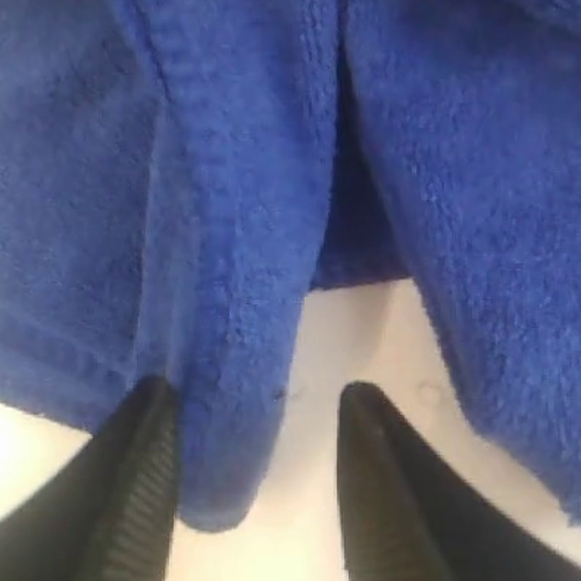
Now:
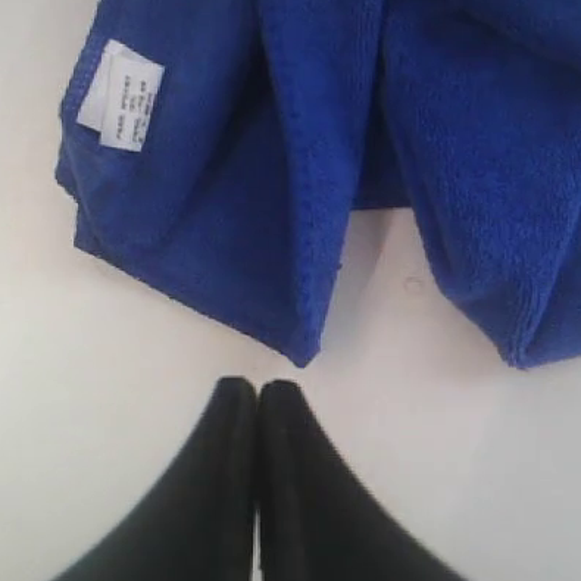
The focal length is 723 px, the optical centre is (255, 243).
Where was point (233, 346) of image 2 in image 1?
hidden
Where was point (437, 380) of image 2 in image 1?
hidden
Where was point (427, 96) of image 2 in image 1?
[417, 126]
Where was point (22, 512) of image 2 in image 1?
out of view
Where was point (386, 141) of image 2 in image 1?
[366, 187]
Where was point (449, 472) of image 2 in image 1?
out of view
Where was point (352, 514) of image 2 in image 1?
on the gripper
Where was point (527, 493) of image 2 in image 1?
out of view
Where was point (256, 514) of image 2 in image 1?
on the gripper
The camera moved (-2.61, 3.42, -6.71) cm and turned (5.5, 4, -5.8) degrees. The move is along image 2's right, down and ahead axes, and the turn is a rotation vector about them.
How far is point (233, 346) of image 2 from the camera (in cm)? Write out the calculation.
Same point in image 1: hidden, so can't triangulate
Depth by eye: about 21.8 cm
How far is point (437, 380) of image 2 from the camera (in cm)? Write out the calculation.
Same point in image 1: hidden, so can't triangulate
Depth by eye: about 20.8 cm
